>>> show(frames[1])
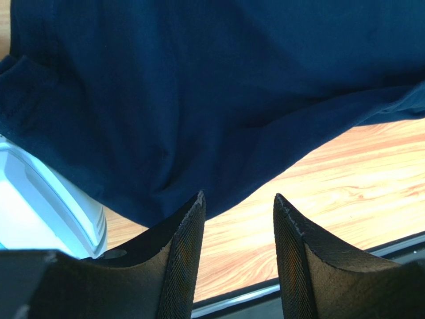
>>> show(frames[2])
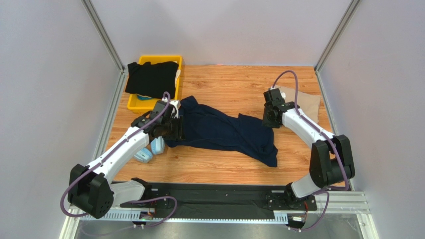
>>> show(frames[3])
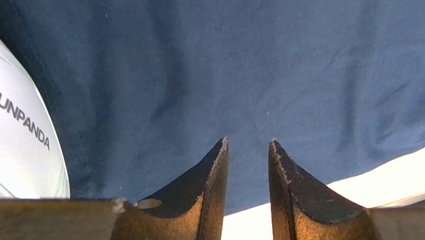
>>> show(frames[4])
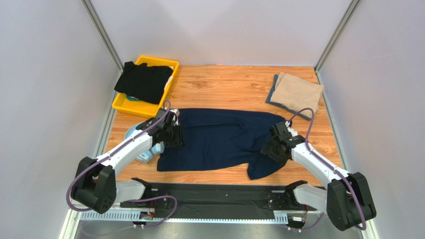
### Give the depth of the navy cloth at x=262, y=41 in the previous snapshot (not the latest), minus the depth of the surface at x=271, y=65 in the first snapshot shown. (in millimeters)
-47 millimetres

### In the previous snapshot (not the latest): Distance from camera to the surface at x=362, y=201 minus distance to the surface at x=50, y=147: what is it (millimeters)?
147 millimetres

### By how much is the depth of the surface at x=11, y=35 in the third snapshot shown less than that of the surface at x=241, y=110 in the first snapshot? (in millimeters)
85 millimetres

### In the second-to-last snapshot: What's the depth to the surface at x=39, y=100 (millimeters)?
142 millimetres

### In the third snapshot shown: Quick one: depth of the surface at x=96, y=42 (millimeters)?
162 millimetres

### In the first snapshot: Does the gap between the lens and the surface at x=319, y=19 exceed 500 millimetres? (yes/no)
no

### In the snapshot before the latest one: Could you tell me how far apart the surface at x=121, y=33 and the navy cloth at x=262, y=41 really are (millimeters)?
80 millimetres

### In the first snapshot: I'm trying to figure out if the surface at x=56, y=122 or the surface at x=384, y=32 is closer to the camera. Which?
the surface at x=56, y=122

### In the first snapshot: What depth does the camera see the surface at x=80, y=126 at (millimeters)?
196 millimetres

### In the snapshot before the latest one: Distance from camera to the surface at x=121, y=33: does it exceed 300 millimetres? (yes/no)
no

